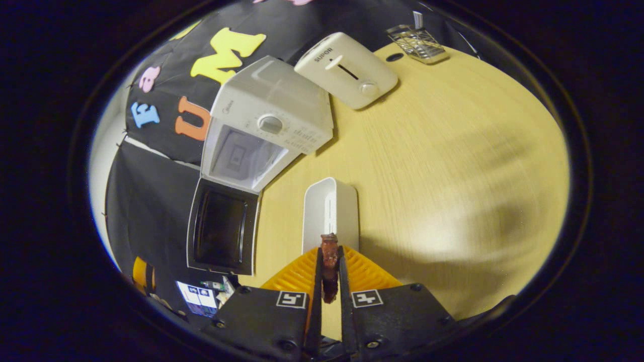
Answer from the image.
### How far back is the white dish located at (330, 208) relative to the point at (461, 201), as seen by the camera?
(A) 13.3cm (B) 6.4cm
A

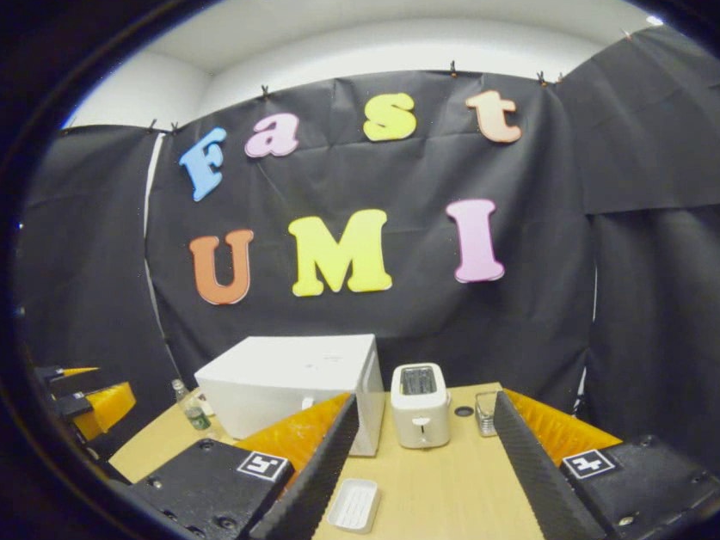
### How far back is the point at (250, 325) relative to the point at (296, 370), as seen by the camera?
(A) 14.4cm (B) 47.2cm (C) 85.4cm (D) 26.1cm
B

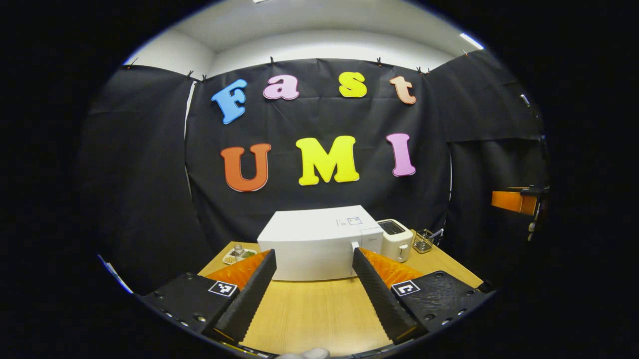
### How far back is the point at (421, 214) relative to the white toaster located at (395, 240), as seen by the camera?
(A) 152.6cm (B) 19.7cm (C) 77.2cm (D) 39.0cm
D

